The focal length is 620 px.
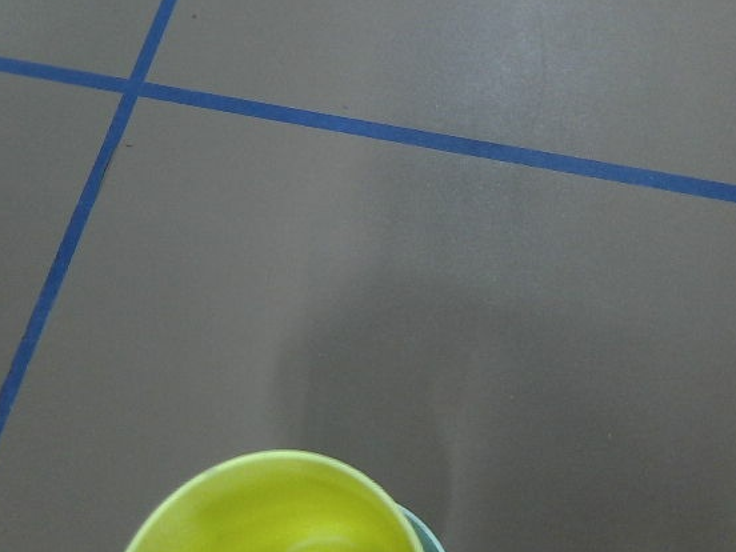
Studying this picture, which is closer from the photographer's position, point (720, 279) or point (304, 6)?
point (720, 279)

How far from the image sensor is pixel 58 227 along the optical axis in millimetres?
358

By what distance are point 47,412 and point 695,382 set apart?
33.5cm

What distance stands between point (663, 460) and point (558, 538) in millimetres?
63

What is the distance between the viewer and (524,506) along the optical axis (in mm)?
297

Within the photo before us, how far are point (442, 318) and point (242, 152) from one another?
0.500 feet

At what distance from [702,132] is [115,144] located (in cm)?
34.1

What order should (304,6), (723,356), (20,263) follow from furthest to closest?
(304,6) → (20,263) → (723,356)

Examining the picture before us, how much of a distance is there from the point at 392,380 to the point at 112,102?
0.796 ft

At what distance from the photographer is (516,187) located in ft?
1.12

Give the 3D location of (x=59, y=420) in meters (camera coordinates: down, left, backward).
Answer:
(0.076, 0.163, -0.327)

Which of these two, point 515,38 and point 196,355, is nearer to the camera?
point 196,355

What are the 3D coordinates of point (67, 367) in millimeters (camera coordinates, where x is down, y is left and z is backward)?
(49, 163, -335)

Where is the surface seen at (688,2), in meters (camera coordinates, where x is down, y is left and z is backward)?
(-0.166, -0.194, -0.366)

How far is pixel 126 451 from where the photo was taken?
32.0 cm

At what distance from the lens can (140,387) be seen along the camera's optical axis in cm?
32.9

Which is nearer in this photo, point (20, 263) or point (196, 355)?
point (196, 355)

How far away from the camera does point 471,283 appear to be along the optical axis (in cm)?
32.9

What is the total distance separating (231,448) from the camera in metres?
0.32

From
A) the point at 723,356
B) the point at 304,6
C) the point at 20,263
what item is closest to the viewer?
the point at 723,356

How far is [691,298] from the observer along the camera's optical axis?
12.51 inches

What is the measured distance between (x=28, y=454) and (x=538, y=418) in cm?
26.3

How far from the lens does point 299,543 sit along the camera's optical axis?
0.756 ft
